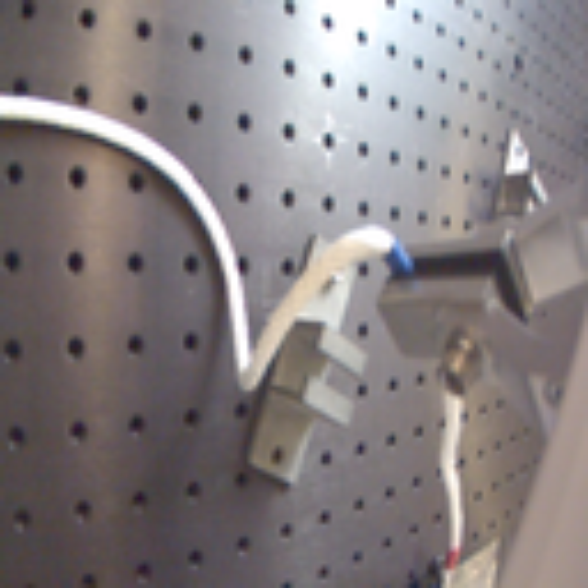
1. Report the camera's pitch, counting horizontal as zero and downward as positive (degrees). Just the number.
54
